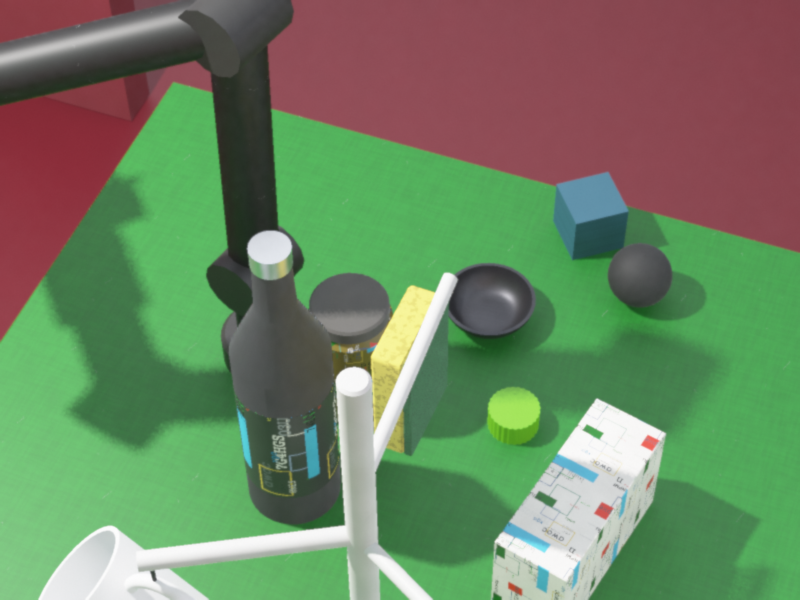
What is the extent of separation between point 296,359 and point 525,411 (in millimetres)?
268

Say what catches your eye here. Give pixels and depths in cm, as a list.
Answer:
- cube (590, 215): 152.8 cm
- bowl (491, 300): 152.7 cm

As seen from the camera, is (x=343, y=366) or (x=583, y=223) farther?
(x=583, y=223)

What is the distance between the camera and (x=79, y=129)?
2789mm

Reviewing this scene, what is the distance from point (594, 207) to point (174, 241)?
385 mm

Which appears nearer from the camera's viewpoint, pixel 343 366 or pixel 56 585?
pixel 56 585

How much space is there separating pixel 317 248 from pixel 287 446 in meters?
0.314

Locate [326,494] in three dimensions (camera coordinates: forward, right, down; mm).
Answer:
(1377, -59, 156)

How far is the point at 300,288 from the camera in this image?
1.543 metres

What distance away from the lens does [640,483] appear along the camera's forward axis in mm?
1322

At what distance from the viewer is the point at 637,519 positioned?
1377mm

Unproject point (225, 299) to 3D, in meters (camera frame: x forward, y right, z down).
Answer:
(1.405, -0.143, 0.000)

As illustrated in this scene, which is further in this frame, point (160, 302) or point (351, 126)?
point (351, 126)

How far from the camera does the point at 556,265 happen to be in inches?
61.29

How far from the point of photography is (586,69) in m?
2.865

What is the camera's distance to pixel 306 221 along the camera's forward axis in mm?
1593

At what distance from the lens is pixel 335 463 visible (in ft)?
4.478

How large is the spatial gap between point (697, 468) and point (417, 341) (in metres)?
0.374
